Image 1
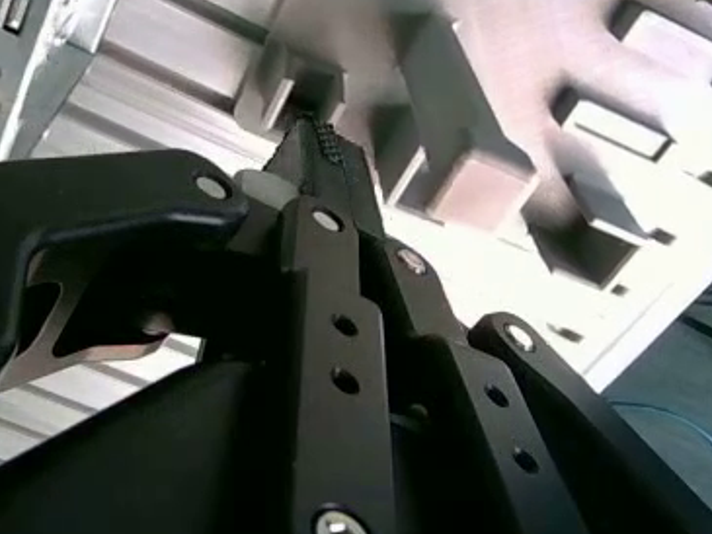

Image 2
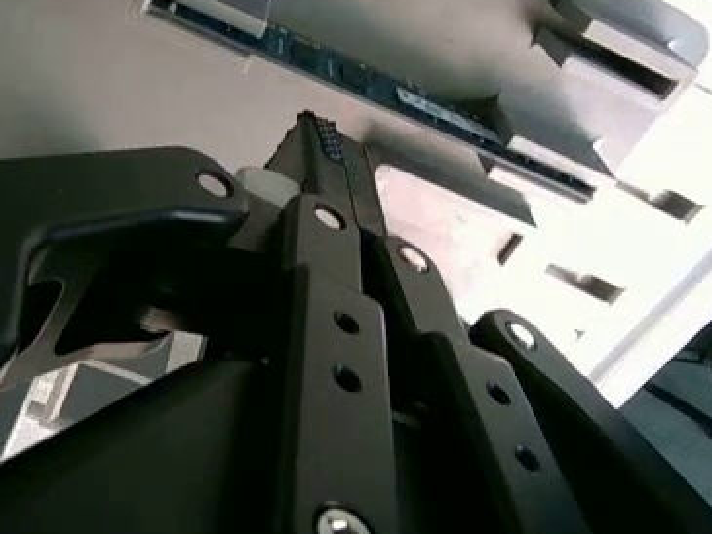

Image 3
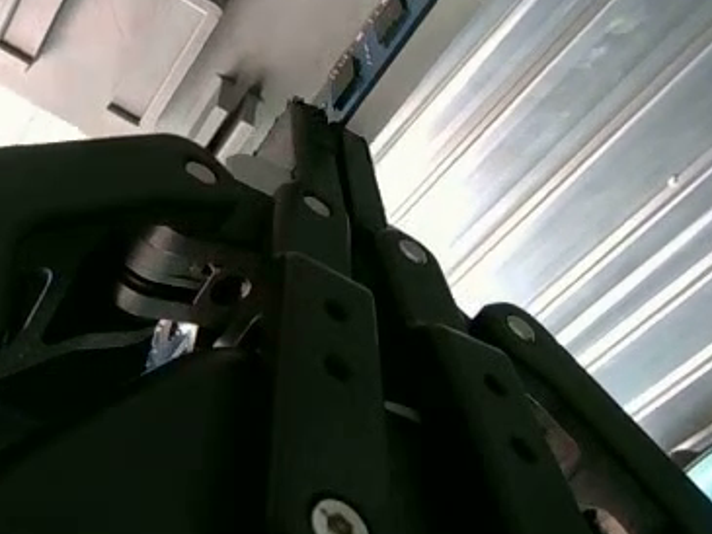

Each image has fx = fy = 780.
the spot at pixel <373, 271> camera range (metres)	0.126
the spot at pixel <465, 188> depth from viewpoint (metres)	0.308
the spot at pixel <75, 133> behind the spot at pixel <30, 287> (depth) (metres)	0.191
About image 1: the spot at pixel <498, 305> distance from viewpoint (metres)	0.464
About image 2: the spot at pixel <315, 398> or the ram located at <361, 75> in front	spot at pixel <315, 398>
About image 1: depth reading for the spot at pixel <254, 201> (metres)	0.129
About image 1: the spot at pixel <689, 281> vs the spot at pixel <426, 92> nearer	spot at pixel <426, 92>
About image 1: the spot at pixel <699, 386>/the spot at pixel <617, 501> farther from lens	spot at pixel <699, 386>
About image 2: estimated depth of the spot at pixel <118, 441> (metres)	0.073
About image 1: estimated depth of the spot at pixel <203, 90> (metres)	0.374
